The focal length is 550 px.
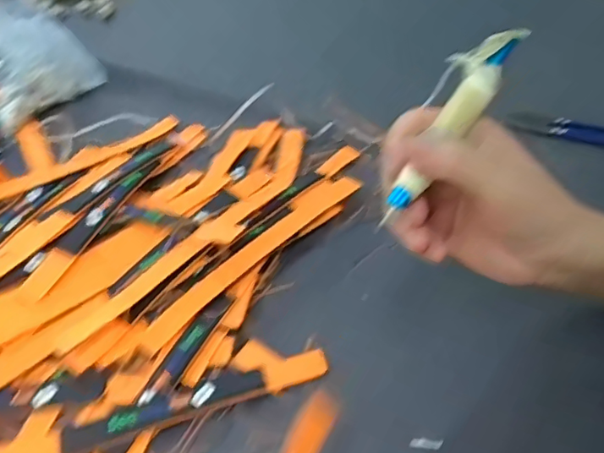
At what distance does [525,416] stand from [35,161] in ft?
1.65

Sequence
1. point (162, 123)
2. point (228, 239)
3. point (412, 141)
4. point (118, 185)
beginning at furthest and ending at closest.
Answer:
point (162, 123), point (118, 185), point (228, 239), point (412, 141)

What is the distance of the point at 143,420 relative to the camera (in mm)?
358

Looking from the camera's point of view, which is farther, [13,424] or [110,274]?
[110,274]

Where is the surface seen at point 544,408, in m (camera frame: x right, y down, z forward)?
(0.144, 0.109, 0.330)

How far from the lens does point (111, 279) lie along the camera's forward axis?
0.43m

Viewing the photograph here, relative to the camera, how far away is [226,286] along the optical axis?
422mm

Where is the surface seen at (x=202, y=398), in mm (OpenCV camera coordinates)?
(-66, 114, 366)

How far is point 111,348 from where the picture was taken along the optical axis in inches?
15.52

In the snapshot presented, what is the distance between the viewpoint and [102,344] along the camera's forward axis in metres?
0.40

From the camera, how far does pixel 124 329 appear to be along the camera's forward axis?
0.40m

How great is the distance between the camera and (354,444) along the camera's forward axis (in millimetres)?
345

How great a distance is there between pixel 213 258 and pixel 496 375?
0.22m

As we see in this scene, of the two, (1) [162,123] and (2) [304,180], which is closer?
(2) [304,180]

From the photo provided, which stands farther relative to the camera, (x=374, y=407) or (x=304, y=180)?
(x=304, y=180)

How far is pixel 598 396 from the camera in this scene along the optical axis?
0.32 meters

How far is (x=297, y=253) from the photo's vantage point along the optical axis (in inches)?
17.59

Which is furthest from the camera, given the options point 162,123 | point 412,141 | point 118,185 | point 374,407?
point 162,123

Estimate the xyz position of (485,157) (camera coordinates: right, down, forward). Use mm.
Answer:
(95, -36, 285)

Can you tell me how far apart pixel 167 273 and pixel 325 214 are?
140 millimetres

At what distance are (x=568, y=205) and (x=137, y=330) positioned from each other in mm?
295

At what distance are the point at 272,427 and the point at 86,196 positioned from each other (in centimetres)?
26.2

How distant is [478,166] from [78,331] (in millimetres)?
300
